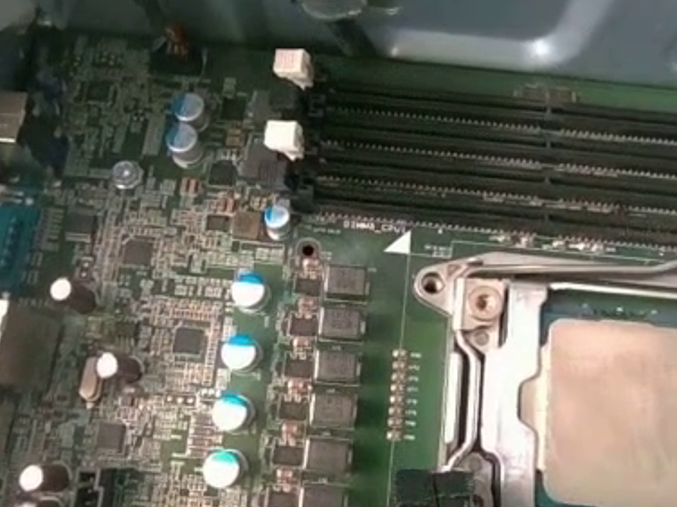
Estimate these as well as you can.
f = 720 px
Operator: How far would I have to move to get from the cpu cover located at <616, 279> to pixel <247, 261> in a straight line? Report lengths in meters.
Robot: 0.094
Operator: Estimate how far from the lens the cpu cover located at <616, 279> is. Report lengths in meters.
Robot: 0.178
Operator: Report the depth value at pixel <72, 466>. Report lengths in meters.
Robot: 0.171
